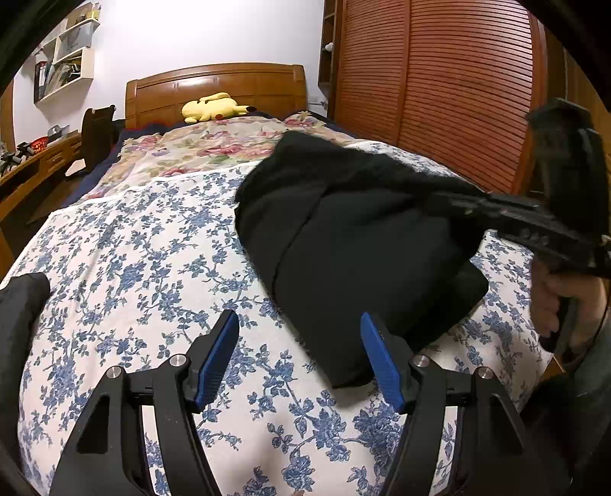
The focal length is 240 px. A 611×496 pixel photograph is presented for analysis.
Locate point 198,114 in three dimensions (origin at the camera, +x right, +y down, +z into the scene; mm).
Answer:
(-684, -962, 1286)

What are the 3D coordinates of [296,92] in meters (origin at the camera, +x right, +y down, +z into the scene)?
(-0.026, -1.330, 1.583)

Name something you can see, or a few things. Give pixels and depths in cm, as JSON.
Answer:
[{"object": "louvred wooden wardrobe", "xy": [439, 84], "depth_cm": 68.0}, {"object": "bed", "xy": [126, 236], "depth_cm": 37.2}, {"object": "black garment", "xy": [355, 263], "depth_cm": 18.0}, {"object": "wooden headboard", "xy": [217, 89], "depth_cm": 135.6}, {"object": "pink floral quilt", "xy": [214, 147], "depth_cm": 95.1}]

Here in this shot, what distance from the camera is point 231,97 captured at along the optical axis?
1.417 m

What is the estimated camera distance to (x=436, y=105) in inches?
29.35

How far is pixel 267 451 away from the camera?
5.44 inches

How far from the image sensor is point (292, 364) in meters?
0.215

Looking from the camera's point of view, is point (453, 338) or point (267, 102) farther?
point (267, 102)

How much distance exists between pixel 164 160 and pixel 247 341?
0.917m

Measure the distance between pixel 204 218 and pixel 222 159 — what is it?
45.4 centimetres

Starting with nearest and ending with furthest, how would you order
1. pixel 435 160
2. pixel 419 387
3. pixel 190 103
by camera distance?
pixel 419 387 → pixel 435 160 → pixel 190 103

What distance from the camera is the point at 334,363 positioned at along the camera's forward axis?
16.7 cm

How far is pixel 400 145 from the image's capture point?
3.391 feet

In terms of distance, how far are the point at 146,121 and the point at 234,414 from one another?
190.5 cm

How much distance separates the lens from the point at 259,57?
1.344m

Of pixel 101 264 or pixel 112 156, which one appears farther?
pixel 112 156

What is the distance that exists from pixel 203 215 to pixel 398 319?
0.414 meters

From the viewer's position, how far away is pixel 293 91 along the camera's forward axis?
5.161 feet
